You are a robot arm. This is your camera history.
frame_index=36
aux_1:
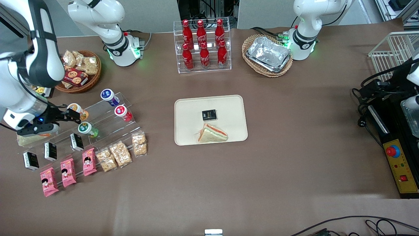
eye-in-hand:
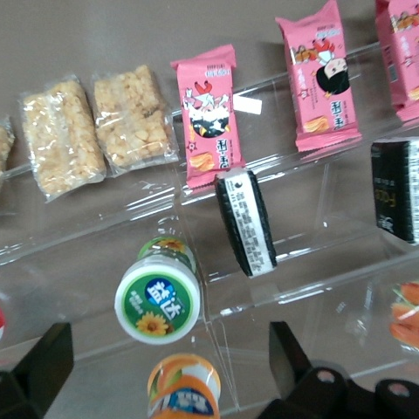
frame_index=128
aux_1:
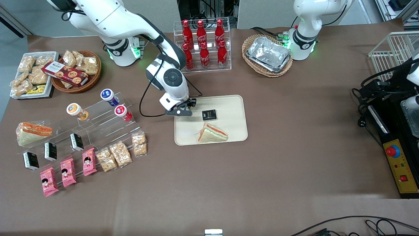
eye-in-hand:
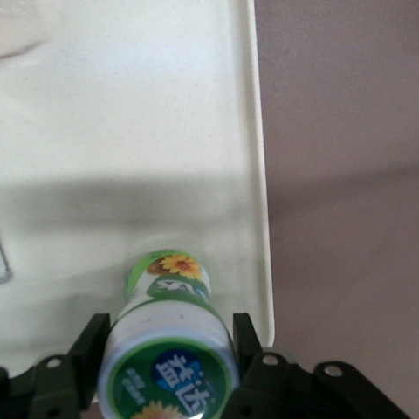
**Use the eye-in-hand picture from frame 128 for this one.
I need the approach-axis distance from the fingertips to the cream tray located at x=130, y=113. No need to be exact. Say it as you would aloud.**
thirty-six millimetres

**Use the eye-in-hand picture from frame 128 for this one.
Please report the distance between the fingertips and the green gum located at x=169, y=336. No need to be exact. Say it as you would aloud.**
thirty-six millimetres

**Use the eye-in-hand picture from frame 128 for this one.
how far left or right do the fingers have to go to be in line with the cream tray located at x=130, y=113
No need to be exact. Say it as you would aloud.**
left: twenty-five millimetres

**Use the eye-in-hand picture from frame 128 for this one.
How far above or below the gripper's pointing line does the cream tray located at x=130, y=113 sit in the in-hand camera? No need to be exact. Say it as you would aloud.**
up: one hundred millimetres

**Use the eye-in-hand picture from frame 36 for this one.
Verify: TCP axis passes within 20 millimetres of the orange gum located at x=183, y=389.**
no

